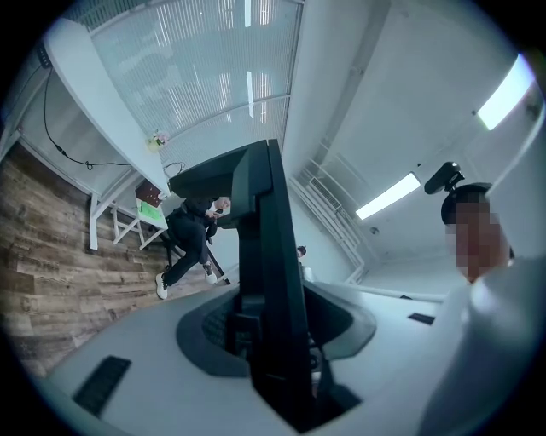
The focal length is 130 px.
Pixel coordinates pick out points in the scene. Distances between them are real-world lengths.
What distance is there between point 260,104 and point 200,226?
1.43 m

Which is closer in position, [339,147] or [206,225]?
[206,225]

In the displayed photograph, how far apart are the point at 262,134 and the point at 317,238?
255.9 cm

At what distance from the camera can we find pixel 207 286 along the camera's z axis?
1.81 meters

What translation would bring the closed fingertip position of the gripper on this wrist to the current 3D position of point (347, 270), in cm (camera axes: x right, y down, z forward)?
(187.2, 127.5, 278.7)

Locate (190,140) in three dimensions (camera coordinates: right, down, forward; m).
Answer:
(-0.799, -0.757, 0.995)

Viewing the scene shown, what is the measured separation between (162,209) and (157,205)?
0.37 meters

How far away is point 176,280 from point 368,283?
11.282ft

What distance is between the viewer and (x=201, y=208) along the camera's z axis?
1393mm

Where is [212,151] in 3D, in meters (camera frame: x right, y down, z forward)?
(-0.685, -0.760, 1.268)

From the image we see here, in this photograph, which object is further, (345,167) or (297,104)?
(345,167)

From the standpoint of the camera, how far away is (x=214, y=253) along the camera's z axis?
8.682 feet

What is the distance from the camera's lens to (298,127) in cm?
173.2

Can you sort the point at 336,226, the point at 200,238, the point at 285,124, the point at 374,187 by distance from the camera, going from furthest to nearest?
the point at 336,226 > the point at 374,187 > the point at 285,124 > the point at 200,238

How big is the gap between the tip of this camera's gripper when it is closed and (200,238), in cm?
122.1

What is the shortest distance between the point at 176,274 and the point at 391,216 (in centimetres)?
330.4

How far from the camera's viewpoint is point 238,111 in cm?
106.0

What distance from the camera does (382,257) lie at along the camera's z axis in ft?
8.16

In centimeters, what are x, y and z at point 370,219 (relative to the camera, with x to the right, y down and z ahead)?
(206.1, 1.5, 236.9)

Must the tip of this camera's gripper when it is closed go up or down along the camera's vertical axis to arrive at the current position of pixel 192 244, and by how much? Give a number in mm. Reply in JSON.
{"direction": "down", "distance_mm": 203}

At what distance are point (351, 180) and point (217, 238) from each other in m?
3.15

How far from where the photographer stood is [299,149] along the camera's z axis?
2.30 metres

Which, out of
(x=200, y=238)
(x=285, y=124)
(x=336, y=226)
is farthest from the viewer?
(x=336, y=226)

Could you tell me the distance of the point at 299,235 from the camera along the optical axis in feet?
9.97

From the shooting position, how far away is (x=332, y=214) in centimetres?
269.9

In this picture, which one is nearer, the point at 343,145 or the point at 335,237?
the point at 343,145

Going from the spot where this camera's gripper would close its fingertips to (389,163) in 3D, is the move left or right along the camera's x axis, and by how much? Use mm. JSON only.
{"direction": "right", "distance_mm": 1826}
